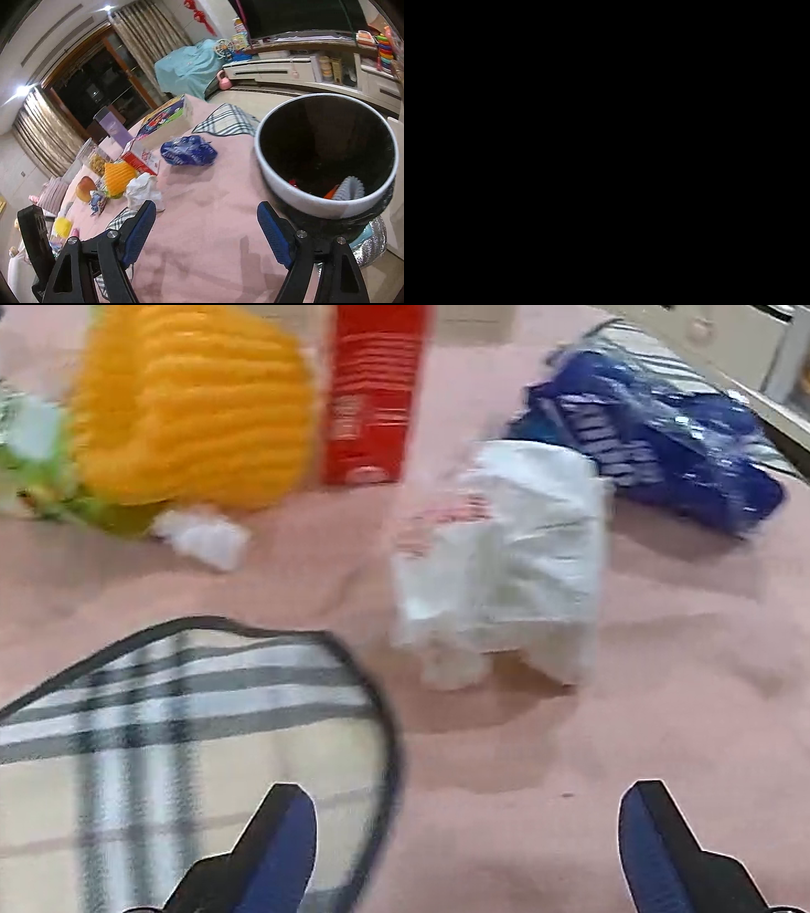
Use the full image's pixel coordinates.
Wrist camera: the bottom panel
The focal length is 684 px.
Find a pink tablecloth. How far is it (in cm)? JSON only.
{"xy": [715, 737], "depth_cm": 19.3}
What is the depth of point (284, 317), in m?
0.300
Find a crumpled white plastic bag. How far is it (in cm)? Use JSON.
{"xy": [506, 560], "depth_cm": 15.9}
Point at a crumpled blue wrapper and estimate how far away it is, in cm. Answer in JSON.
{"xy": [649, 433], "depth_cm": 23.1}
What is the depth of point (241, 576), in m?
0.202
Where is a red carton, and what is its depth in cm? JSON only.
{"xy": [373, 373], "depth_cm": 20.8}
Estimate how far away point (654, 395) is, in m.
0.233
